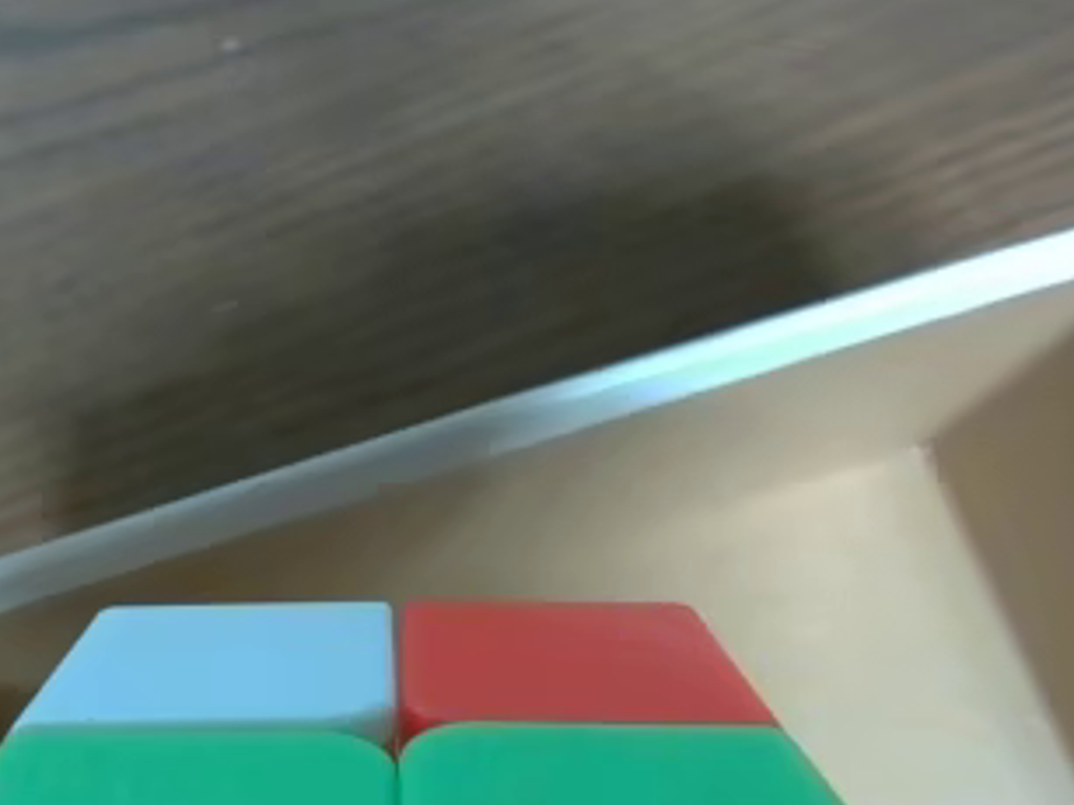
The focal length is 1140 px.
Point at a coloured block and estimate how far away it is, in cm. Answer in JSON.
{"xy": [225, 666], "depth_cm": 9.0}
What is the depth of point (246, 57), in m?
0.26
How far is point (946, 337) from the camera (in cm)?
14.1
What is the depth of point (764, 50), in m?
0.26
